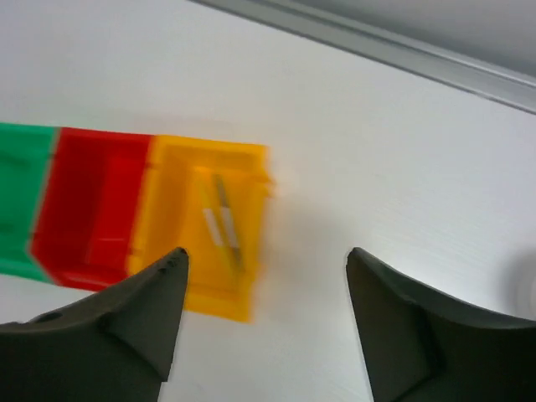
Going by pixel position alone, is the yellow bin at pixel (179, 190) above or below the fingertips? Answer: Above
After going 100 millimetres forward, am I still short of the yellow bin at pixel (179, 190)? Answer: Yes
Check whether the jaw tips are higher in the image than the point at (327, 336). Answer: Yes
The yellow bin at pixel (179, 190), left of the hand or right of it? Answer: Left
